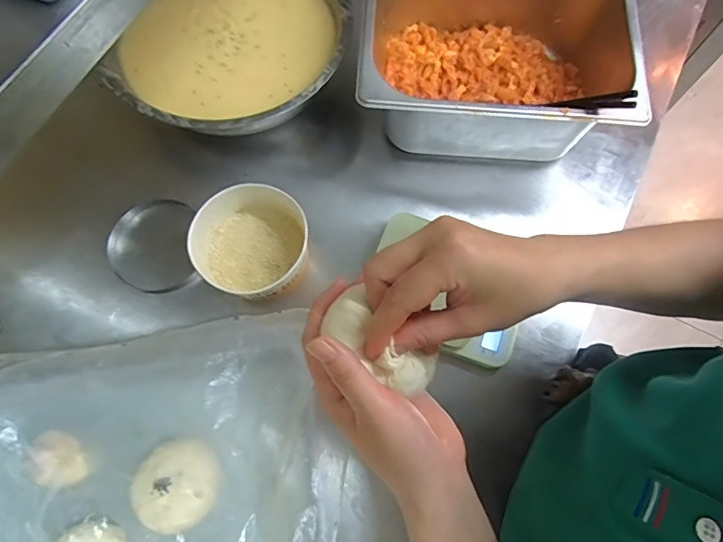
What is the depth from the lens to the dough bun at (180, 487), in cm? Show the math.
Edge pixels: (176, 439), (176, 534)
Physical size across the line of sight ≈ 9.7 cm
Size in the image = 534 − 439 = 95 px
Focal length ≈ 460 px
Distance = focal length × physical size ÷ size in the image = 460 × 9.7 ÷ 95 = 47.0 cm
